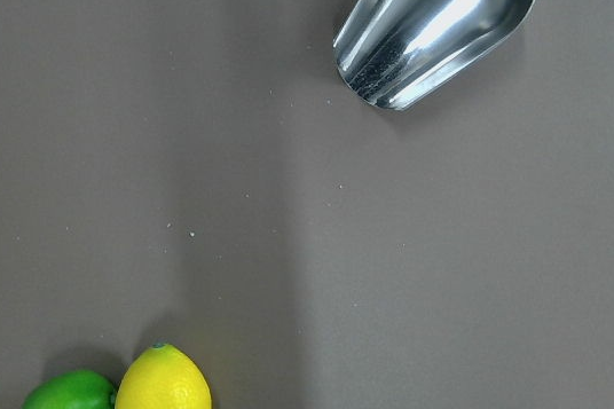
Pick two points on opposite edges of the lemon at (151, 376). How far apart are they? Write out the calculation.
Actual size ≈ 5.4 cm
Edges: (124, 376), (203, 376)
Size in the image = 203 - 124 = 79 px
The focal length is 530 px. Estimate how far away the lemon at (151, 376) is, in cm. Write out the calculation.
Depth = focal length * actual size / size in the image = 530 * 5.4 / 79 = 36.2 cm
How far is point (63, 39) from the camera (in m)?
0.415
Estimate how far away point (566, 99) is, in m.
0.373
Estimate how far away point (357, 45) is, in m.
0.372
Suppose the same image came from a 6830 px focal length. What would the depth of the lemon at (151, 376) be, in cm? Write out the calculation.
Depth = focal length * actual size / size in the image = 6830 * 5.4 / 79 = 466.9 cm
